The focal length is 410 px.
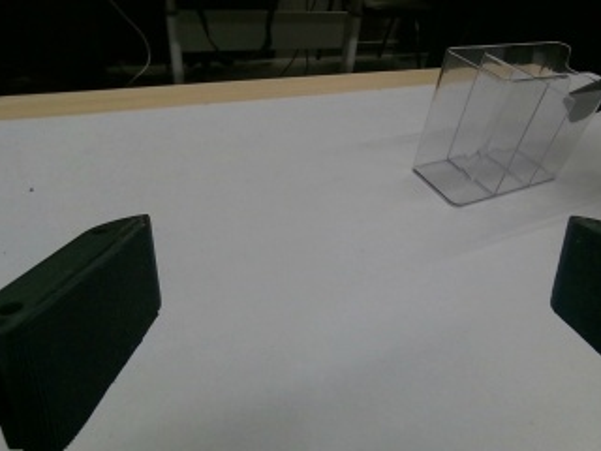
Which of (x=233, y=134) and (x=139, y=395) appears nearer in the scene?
(x=139, y=395)

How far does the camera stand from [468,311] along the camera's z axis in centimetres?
23.2

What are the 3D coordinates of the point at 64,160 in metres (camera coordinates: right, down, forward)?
(-0.172, -0.048, 0.311)

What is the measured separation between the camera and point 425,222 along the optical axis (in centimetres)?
29.1

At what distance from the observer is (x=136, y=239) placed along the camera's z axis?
0.268 feet

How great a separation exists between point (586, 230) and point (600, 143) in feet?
1.424

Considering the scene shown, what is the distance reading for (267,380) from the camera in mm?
192

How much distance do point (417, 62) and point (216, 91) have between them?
2052 millimetres

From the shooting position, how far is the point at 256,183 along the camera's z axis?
310mm

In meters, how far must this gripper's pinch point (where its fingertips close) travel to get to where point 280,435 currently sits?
0.111

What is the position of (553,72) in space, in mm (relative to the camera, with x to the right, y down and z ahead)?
(212, -128, 325)

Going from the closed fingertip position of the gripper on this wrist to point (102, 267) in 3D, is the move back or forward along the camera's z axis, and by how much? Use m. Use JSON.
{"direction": "back", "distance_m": 0.039}

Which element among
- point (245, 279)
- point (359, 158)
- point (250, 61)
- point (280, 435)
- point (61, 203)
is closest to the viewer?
point (280, 435)

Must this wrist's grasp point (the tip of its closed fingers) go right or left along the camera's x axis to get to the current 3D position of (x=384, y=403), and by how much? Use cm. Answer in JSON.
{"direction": "right", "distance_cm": 2.1}

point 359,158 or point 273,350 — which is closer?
point 273,350

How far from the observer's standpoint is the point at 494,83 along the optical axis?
24.7cm

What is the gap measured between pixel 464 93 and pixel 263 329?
0.203 metres

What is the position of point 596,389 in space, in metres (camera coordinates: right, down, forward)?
(0.153, 0.085, 0.199)

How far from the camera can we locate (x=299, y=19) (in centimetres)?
159.8

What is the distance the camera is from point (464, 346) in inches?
8.40

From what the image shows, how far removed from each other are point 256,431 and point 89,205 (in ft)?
0.608

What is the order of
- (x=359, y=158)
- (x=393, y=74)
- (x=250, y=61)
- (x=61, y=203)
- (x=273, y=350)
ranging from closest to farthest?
1. (x=273, y=350)
2. (x=61, y=203)
3. (x=359, y=158)
4. (x=393, y=74)
5. (x=250, y=61)

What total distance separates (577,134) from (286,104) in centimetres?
26.6

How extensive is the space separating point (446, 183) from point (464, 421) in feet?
0.584

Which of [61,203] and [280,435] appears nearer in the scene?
[280,435]

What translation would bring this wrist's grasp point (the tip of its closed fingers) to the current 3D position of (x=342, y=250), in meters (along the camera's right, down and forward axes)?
(0.010, 0.014, 0.151)

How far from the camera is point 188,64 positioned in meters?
1.932
